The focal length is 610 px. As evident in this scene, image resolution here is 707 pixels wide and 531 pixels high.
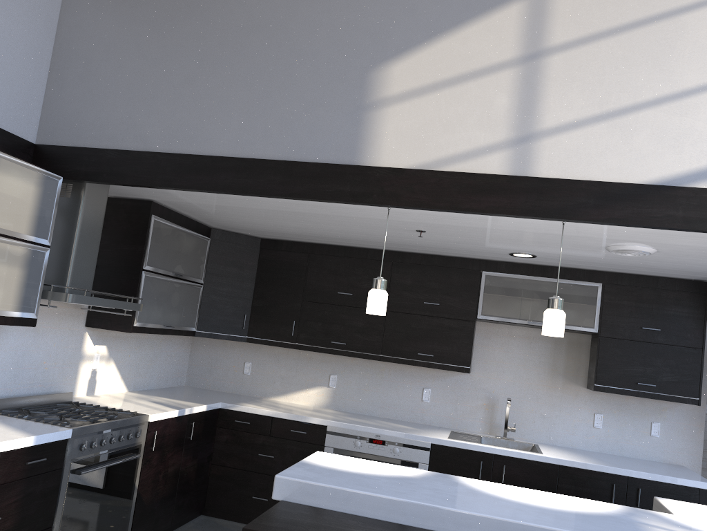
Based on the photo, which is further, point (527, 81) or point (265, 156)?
point (265, 156)

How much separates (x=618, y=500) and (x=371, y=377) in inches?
82.8

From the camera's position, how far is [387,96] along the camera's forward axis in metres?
3.13

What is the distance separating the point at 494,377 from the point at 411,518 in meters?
2.95

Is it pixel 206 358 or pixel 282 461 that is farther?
pixel 206 358

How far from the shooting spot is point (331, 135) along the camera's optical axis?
10.4 ft

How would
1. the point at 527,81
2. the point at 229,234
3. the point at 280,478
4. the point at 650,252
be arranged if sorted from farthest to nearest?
the point at 229,234, the point at 650,252, the point at 527,81, the point at 280,478

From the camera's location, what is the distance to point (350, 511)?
2.34 m

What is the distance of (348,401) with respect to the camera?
532cm

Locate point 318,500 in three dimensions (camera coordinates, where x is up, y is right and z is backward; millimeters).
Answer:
(-871, -135, -2370)

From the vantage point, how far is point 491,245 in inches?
167

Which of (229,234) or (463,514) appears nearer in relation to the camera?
(463,514)

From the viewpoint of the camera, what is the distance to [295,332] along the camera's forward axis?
515cm

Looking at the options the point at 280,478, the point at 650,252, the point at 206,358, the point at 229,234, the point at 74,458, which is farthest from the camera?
the point at 206,358

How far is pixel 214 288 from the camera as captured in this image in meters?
5.09

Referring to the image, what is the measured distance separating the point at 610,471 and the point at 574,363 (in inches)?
39.3

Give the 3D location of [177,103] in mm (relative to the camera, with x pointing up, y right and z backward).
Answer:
(948, -976, -3387)

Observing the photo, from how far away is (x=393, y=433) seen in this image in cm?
454

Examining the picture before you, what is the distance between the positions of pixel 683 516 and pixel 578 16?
7.67ft

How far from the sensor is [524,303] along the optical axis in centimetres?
478

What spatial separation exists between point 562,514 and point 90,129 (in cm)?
311

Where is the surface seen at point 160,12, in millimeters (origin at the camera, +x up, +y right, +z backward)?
(1490, -1098, -3484)

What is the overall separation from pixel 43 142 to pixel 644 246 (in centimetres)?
356
